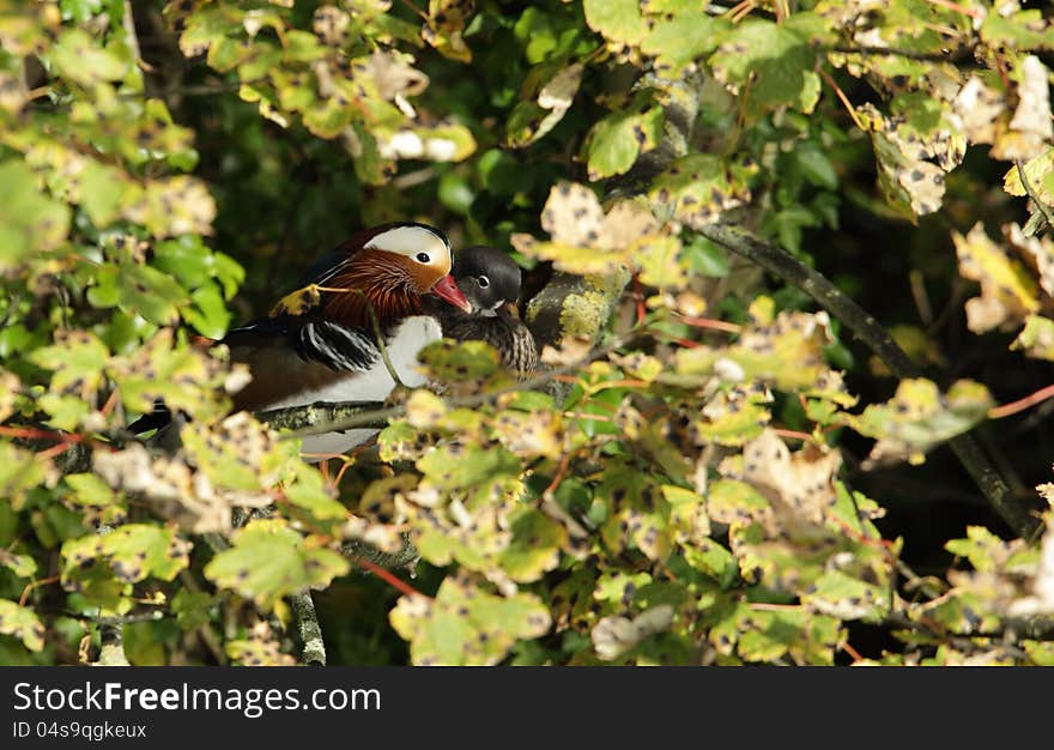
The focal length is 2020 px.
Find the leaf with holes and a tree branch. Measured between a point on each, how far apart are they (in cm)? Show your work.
Leaf with holes: at (466, 624), depth ≈ 149.1 cm
Tree branch: at (880, 349), depth ≈ 212.3 cm
Difference across the image ≈ 46.7 cm
Depth difference = 212.3 - 149.1 = 63.2 cm
Distance = sqrt(difference across the image^2 + depth difference^2) = sqrt(46.7^2 + 63.2^2) = 78.6 cm
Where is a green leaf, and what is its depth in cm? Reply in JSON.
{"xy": [273, 563], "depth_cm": 150.1}
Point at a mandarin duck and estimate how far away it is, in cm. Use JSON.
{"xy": [349, 327], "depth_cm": 211.5}
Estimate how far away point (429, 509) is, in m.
1.556
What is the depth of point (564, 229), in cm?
153.1
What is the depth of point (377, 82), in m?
1.572
